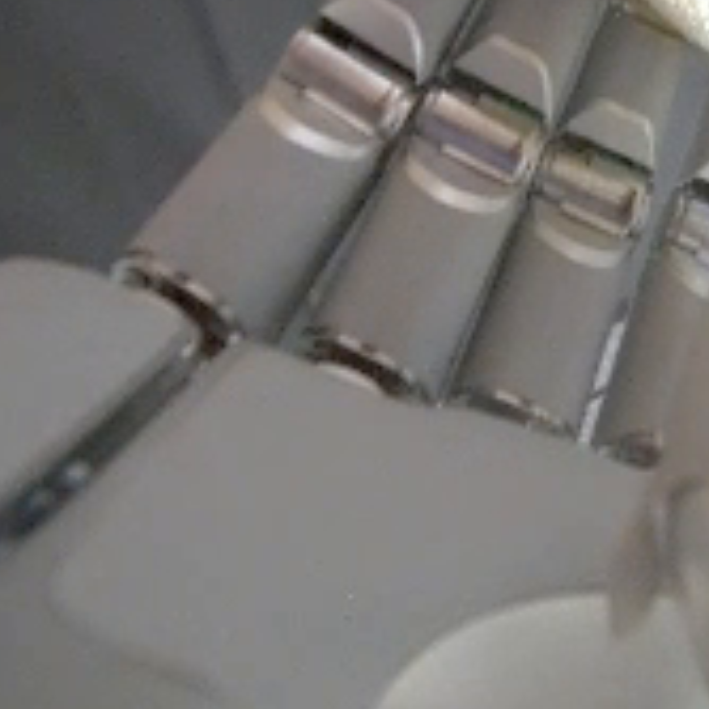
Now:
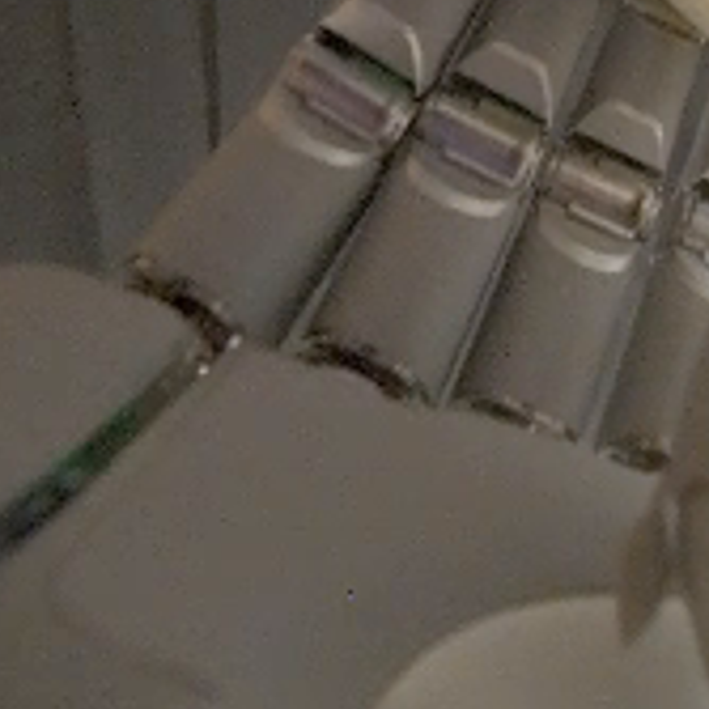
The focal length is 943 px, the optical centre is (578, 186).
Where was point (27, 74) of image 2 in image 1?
out of view
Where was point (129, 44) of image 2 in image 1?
out of view
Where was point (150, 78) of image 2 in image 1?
out of view
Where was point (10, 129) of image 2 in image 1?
out of view
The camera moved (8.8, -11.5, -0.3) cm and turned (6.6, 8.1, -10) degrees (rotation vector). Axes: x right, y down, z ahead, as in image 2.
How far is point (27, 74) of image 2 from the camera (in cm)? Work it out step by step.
Match in image 1: out of view, so can't triangulate
Depth ≈ 61.2 cm
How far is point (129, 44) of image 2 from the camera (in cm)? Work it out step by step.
Match in image 1: out of view, so can't triangulate
Depth ≈ 63.6 cm
